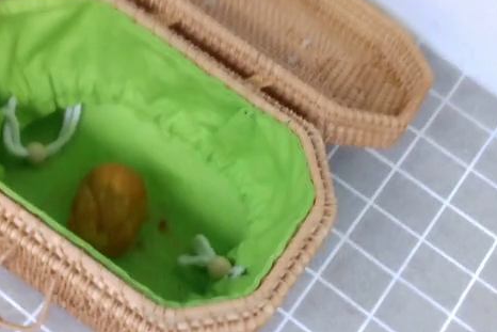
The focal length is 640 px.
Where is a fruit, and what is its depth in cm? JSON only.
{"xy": [109, 208], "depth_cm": 46.6}
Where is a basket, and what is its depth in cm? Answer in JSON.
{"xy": [0, 227], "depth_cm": 39.6}
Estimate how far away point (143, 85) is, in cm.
51.7
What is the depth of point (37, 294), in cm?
47.5
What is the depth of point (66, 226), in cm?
49.4
